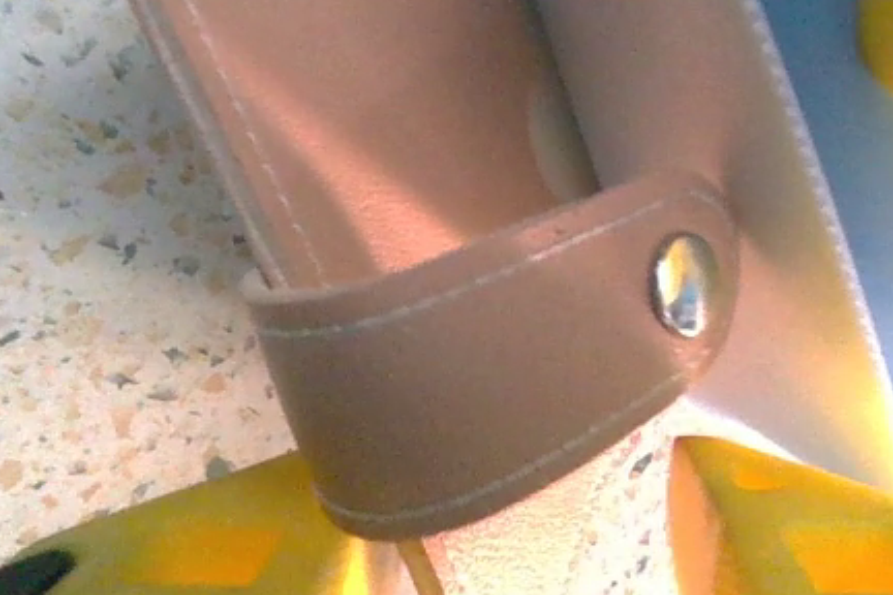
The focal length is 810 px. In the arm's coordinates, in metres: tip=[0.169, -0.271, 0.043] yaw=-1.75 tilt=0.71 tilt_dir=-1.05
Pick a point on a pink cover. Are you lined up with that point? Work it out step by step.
Pink cover: pixel (340, 40)
Going straight down, the gripper lands at: (415, 402)
Offset right in the image ≈ -0.023 m
Offset up in the image ≈ 0.049 m
Image right, in the arm's axes = (cos(yaw), sin(yaw)) = (cos(-1.75), sin(-1.75)) = (-0.178, -0.984)
Image up, in the arm's axes = (-sin(yaw), cos(yaw)) = (0.984, -0.178)
Move = offset right × image right + offset up × image up = -0.023 × (-0.178, -0.984) + 0.049 × (0.984, -0.178) = (0.052, 0.014) m
Target = tip + move = (0.169, -0.271) + (0.052, 0.014) = (0.221, -0.257) m
Distance to move = √(0.052² + 0.014²) = 0.054 m
Lined up (within 0.02 m)? 0.054 ≥ 0.02, so no
